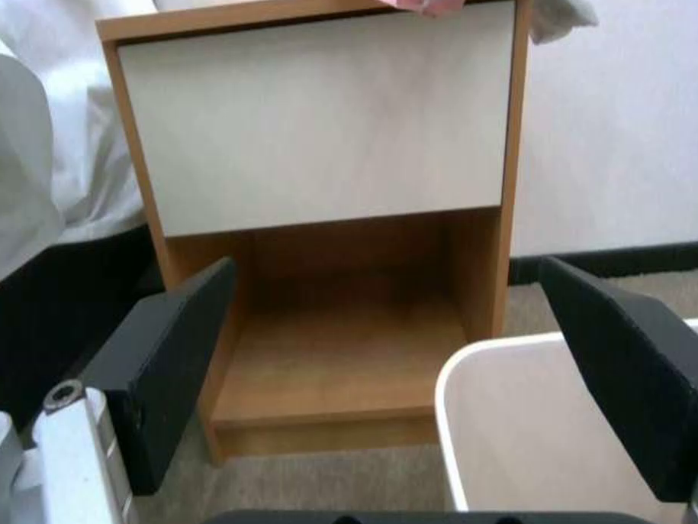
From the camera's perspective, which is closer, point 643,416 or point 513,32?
point 643,416

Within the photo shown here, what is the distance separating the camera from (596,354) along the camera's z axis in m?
0.095

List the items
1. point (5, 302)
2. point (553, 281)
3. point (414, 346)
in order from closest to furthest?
point (553, 281), point (5, 302), point (414, 346)

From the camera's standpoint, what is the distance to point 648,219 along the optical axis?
2.388 feet

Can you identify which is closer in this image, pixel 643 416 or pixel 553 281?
pixel 643 416

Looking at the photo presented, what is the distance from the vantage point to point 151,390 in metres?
0.077

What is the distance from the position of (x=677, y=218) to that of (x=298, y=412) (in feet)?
2.565

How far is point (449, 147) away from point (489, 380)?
7.41 inches

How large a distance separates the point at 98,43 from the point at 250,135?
23.8 centimetres

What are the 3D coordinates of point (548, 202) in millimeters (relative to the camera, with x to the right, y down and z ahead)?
(391, -86, 723)

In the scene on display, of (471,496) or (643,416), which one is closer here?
(643,416)

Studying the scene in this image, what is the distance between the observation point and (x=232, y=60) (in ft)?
1.113

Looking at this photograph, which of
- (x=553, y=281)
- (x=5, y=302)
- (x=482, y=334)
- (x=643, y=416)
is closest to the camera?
(x=643, y=416)

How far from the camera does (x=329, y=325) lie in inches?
24.41

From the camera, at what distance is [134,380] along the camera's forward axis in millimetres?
72

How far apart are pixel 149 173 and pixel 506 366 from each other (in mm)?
356

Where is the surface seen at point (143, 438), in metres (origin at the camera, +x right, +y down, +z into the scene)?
(-0.041, 0.027, 0.075)

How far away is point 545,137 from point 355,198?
1.555 feet

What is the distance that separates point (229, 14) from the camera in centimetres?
31.6

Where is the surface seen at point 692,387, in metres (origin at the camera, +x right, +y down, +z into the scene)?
(0.063, 0.017, 0.067)

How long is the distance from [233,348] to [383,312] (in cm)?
24.6

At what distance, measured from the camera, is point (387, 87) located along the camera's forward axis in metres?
0.346

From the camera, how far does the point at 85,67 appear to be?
0.419 meters
